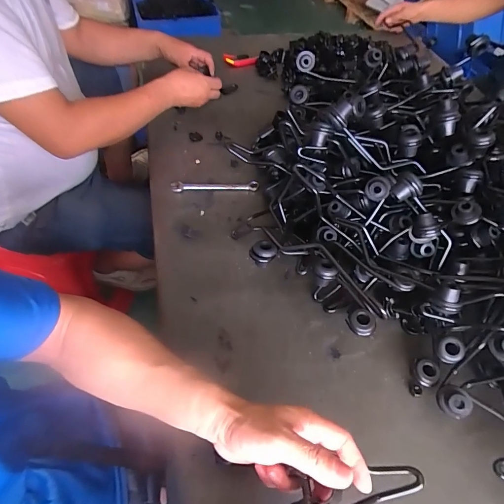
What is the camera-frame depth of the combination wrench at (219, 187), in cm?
64.5
